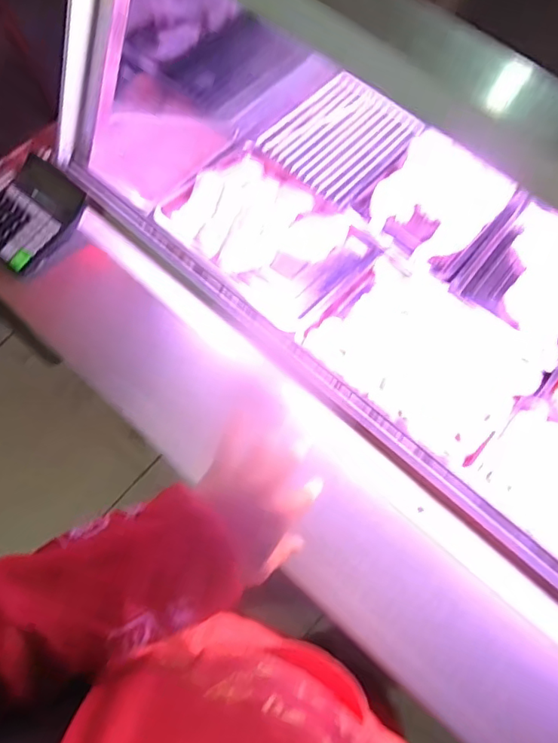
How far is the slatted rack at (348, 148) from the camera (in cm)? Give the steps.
Edges: (376, 91), (300, 181)
Real size ≈ 25.6 cm
Apparent size = sqrt((376 - 300)^2 + (181 - 91)^2) = 118 px
Focal length ≈ 520 px
Distance from the camera = focal length * real size / apparent size = 520 * 25.6 / 118 = 112.8 cm
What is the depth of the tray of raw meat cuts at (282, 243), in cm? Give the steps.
Edges: (200, 172), (353, 305)
Real size ≈ 40.9 cm
Apparent size = sqrt((353 - 200)^2 + (305 - 172)^2) = 203 px
Distance from the camera = focal length * real size / apparent size = 520 * 40.9 / 203 = 104.8 cm
